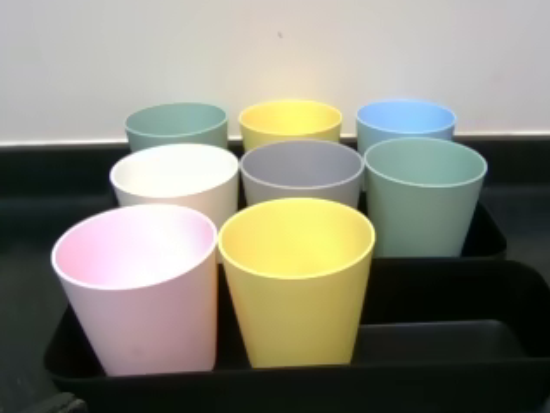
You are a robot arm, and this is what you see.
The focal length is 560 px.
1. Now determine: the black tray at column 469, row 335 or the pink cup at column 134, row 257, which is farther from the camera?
the black tray
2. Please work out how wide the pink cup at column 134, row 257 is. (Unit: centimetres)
6.5 cm
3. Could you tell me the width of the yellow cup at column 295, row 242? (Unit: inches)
2.5 in
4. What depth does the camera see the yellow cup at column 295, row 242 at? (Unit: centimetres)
31.0 cm
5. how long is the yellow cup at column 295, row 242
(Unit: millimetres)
88 mm
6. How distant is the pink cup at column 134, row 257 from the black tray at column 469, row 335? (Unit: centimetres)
19.9 cm
